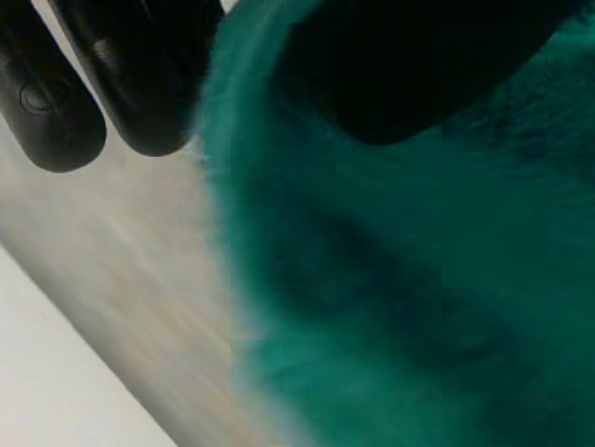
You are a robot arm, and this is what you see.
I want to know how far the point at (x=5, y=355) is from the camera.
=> 67.3 centimeters
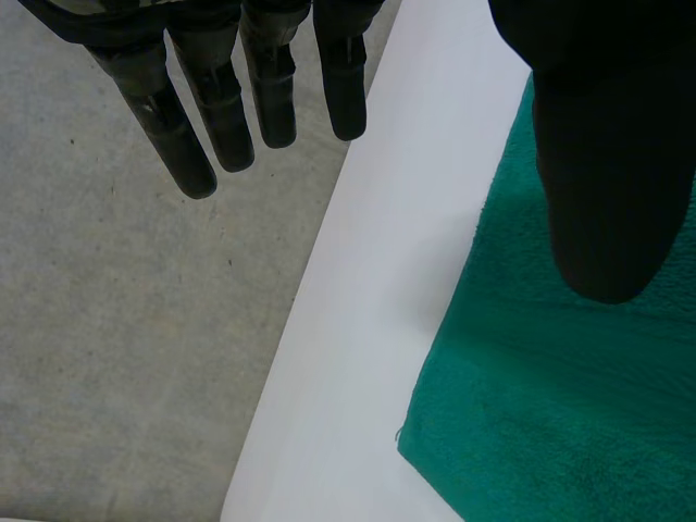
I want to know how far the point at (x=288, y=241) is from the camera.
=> 59.3 centimeters
